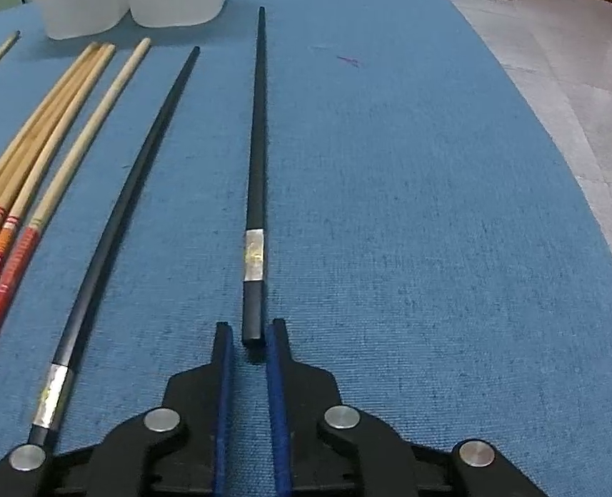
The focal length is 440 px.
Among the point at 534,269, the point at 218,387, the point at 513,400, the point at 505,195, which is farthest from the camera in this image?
the point at 505,195

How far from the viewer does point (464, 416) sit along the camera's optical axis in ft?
0.37

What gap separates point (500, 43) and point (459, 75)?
139.7cm

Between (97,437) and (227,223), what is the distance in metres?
0.09

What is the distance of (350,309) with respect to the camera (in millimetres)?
136

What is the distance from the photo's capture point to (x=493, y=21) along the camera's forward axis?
1435 millimetres

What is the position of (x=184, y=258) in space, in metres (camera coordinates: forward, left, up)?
(0.147, 0.042, -0.004)

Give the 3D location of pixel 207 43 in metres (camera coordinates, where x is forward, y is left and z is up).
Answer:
(0.244, 0.058, 0.126)

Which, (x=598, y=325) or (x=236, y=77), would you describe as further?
(x=236, y=77)

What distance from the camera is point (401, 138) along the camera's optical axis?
0.19 metres

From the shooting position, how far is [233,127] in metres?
0.19

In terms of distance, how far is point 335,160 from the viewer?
0.582ft

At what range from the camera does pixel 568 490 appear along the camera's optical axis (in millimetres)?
96

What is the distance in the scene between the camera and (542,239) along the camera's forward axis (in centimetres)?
15.1

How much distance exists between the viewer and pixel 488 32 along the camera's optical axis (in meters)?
1.37

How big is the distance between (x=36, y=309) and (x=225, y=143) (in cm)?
10.4

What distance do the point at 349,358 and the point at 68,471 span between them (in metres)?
0.08

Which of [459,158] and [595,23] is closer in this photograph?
[459,158]

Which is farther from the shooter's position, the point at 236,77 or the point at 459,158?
the point at 236,77

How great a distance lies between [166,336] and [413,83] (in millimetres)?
174

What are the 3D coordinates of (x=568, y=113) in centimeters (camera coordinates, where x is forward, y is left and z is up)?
(107.9, -78.8, 37.8)

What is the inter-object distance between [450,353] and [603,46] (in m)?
1.98

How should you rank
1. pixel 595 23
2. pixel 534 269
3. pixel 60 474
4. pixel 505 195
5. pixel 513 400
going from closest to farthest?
pixel 60 474 → pixel 513 400 → pixel 534 269 → pixel 505 195 → pixel 595 23
